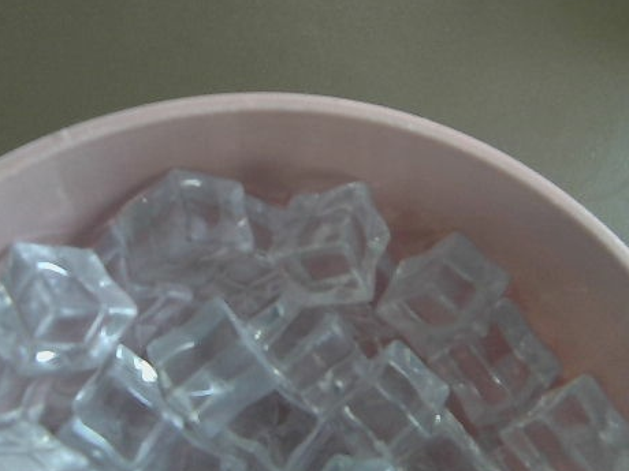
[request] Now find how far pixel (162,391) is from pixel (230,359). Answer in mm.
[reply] 18 mm
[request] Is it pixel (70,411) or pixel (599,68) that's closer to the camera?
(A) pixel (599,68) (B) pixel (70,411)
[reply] B
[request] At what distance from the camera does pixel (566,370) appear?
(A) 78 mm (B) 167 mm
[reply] B
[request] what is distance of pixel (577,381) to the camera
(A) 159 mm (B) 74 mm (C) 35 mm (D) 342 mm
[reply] A
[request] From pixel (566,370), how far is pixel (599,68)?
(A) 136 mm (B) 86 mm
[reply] A
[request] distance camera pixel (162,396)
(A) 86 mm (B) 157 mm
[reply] B
